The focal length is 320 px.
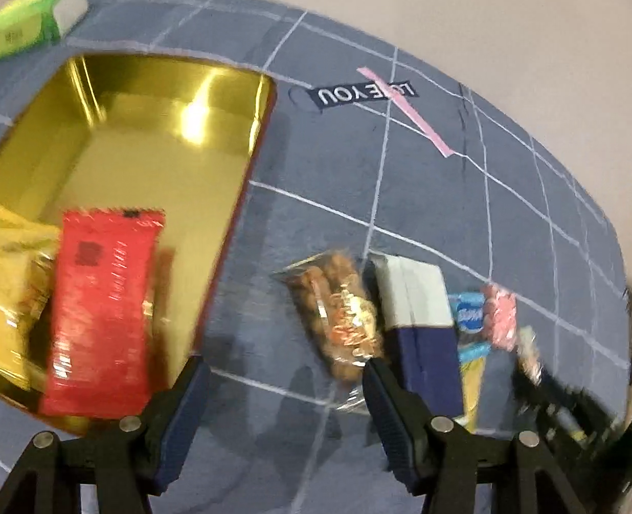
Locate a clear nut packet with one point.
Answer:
(337, 317)

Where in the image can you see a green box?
(30, 24)

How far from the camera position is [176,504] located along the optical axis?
0.127 m

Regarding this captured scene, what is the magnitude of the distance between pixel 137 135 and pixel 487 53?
0.429 metres

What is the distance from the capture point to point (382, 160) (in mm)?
256

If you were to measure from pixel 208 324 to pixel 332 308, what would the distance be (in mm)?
73

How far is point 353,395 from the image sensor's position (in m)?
0.183

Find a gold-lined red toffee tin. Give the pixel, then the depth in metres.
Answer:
(167, 129), 0.207 metres

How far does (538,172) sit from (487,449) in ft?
1.413

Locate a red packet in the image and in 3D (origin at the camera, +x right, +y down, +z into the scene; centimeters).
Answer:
[102,308], at (-10.2, 2.4, 12.3)

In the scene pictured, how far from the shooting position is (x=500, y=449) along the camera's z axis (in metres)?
0.063

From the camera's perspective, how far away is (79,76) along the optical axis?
0.555 ft

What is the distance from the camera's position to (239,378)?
0.168m

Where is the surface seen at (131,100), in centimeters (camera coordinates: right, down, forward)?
(-15.0, -13.5, 20.7)

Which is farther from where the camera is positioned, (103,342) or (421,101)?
(421,101)

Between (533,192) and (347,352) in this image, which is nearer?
(347,352)

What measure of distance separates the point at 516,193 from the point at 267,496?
382mm

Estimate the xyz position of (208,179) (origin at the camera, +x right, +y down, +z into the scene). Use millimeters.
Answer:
(-73, -54, 202)

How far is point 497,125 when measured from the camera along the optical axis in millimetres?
353

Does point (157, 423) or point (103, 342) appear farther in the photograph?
point (103, 342)

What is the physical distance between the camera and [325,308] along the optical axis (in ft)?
0.586
